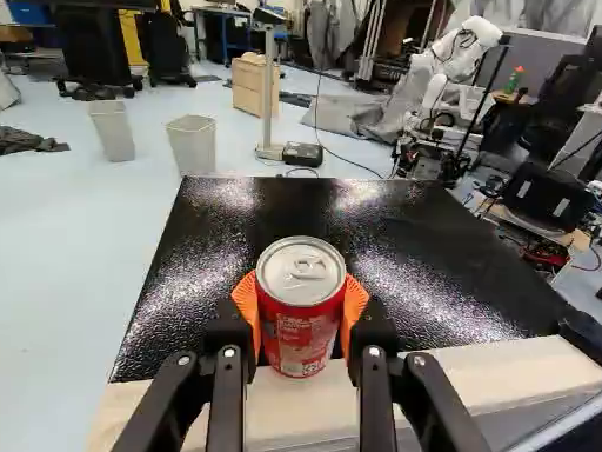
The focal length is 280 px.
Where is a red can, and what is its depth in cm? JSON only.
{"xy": [299, 270], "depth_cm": 18.2}
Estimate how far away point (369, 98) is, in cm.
440.4
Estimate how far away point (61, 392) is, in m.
0.884
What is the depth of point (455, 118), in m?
2.153
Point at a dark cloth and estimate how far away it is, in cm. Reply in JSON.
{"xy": [6, 140], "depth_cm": 207.9}
